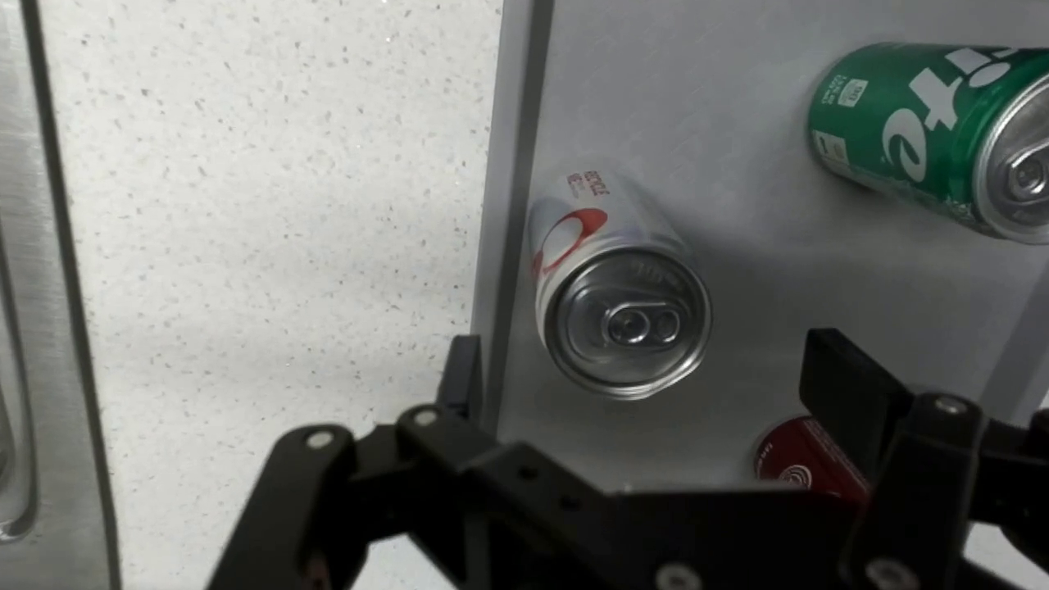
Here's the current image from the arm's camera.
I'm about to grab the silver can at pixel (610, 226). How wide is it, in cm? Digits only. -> 5.1
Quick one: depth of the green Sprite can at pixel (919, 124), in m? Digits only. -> 0.194
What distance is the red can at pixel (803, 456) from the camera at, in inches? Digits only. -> 12.0
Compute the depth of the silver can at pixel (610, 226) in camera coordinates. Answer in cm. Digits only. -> 18.7
